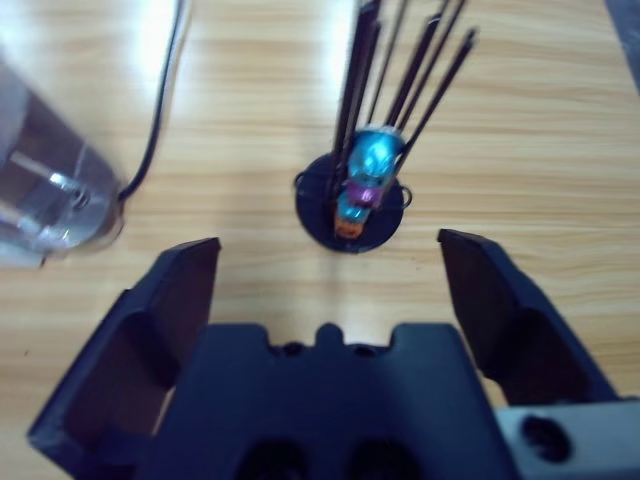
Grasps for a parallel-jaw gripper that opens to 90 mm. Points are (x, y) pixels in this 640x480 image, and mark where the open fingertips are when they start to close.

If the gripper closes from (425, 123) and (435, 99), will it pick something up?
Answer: No

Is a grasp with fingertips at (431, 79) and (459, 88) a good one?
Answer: Yes

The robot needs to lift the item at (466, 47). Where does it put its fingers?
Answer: [[416, 103], [444, 118]]

